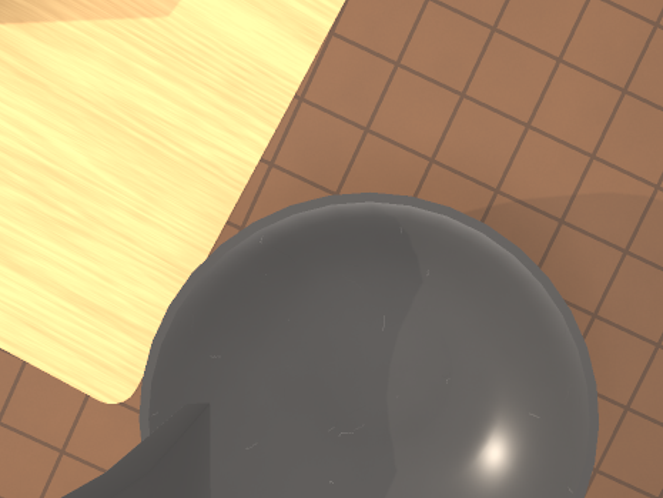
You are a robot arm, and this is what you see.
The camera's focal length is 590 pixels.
Query: Need to know: does aligning with the bowl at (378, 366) require a leftward move of the jaws?
Result: yes
Query: Need to know: does aligning with the spot at (57, 220) require a leftward move of the jaws?
Result: yes
Query: Question for the scene: gripper goes 30 cm ahead in its facing direction — is the spot at (57, 220) still beyond it?
Result: no
Query: The bowl: how far in front of the fingers, along the direction the hand points?
Result: 12.0 cm
Query: What's the vertical misalignment between the gripper heading and the spot at (57, 220), seen in the wrist cam?
Result: 3.2 cm up
